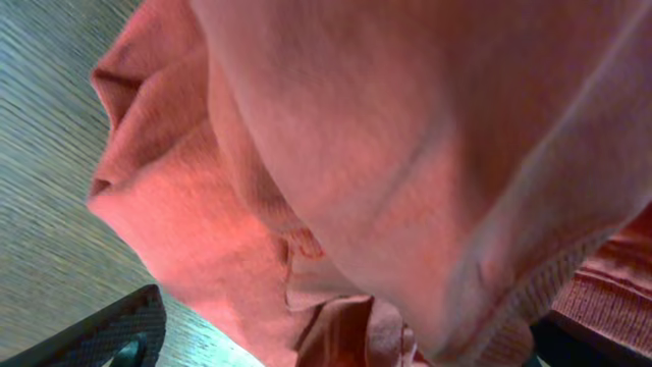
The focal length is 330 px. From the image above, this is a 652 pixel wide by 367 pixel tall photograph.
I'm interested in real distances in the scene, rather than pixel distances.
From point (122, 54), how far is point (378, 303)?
0.095 metres

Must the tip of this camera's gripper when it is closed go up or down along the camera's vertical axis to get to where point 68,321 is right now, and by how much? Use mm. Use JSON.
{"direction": "down", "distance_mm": 18}

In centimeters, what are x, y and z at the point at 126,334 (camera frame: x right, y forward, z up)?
(-4.7, 7.8, -3.6)

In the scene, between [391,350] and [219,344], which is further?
[219,344]

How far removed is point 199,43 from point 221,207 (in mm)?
45

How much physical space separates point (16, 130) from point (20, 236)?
0.036 m

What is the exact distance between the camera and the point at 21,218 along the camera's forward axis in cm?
10.7

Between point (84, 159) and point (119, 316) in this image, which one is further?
point (84, 159)

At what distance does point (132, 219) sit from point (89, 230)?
4.6cm

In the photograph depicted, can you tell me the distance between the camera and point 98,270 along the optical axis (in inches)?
4.69

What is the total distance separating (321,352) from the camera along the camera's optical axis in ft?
0.298

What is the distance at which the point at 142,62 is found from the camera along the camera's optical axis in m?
0.089

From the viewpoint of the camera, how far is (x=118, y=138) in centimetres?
7.9

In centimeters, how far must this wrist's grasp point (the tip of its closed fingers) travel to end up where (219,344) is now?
7.4

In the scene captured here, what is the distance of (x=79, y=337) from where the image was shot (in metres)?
0.064

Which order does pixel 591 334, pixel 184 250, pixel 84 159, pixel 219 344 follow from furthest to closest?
1. pixel 219 344
2. pixel 84 159
3. pixel 184 250
4. pixel 591 334

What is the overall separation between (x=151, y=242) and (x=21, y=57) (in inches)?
2.56

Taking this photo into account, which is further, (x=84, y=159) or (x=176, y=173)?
(x=84, y=159)

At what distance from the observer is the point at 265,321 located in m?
0.093

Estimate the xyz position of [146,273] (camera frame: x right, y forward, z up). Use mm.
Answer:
(-68, 124, -34)

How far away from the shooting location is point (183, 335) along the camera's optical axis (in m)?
0.137

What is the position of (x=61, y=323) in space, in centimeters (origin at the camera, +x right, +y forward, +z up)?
(-10.0, 12.3, -5.2)

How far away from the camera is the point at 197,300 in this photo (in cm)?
9.4

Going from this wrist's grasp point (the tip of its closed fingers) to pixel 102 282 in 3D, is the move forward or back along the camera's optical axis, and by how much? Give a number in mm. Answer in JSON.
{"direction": "forward", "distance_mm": 26}

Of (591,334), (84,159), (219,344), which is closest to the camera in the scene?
(591,334)

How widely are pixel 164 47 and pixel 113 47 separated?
14 mm

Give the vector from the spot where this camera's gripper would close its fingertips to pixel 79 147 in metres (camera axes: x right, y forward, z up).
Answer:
(-0.077, 0.008, 0.045)
